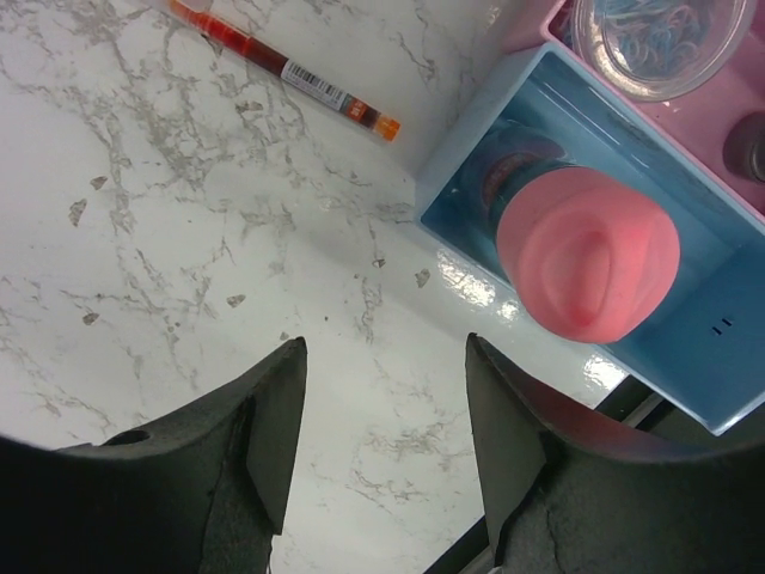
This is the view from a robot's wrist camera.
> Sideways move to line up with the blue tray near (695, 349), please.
Right by 0.156 m.
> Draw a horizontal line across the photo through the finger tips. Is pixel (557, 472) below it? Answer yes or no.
Yes.
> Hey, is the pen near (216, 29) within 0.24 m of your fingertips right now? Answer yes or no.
Yes.
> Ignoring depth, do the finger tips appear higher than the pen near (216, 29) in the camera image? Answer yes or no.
No.
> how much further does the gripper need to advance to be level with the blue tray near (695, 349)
0.045 m.
